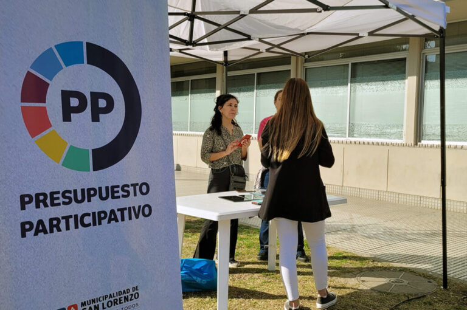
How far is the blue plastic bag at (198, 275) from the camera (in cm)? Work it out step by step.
Endpoints: (180, 275), (217, 275)
Actual size ≈ 32.5 cm
Size in the image = 217 − 180 = 37 px
Focal length ≈ 460 px
Distance from the camera = focal length × actual size ÷ size in the image = 460 × 32.5 ÷ 37 = 404.1 cm
